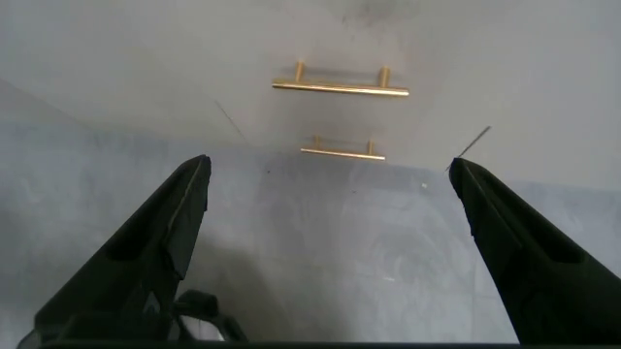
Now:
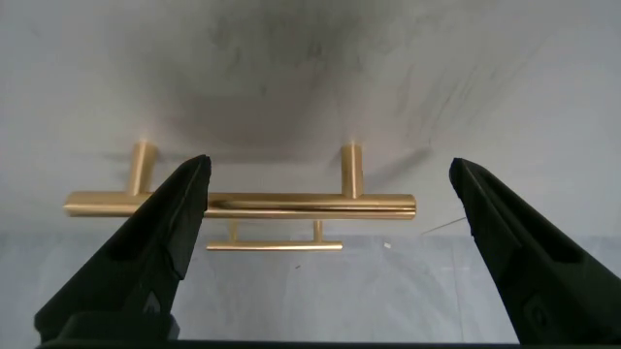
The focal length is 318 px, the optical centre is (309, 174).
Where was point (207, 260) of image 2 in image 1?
[290, 178]
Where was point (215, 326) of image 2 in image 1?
[292, 222]
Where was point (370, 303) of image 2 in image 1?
[404, 225]
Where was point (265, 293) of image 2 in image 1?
[328, 206]
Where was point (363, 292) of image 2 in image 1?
[400, 216]
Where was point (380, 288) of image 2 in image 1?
[414, 215]
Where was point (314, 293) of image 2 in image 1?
[364, 211]
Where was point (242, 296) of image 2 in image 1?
[312, 205]
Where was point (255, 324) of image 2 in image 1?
[319, 225]
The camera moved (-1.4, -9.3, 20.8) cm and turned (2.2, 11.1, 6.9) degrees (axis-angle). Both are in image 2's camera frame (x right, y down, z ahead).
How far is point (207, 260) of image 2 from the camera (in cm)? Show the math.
Same point in image 1: (290, 178)
Lens distortion: small
Corrected for the turn = (290, 178) rotated by (-2.2, -11.1, -6.9) degrees = (228, 197)
Parallax in y = 197 - 260 = -63 px
Pixels from centre = 197 - 174 = 23 px
Depth = (focal length × move down - pixels from centre × move ahead) / parallax = (318 × (-9.3) - 23 × 20.8) / (-63) = (-2957.4 - 478.4) / (-63) = -3435.8 / (-63) = 54.5 cm
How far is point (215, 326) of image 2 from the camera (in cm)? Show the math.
Same point in image 1: (292, 222)
Lens distortion: small
Corrected for the turn = (292, 222) rotated by (-2.2, -11.1, -6.9) degrees = (236, 242)
Parallax in y = 242 - 326 = -84 px
Pixels from centre = 242 - 174 = 68 px
Depth = (focal length × move down - pixels from centre × move ahead) / parallax = (318 × (-9.3) - 68 × 20.8) / (-84) = (-2957.4 - 1414.4) / (-84) = -4371.8 / (-84) = 52.0 cm
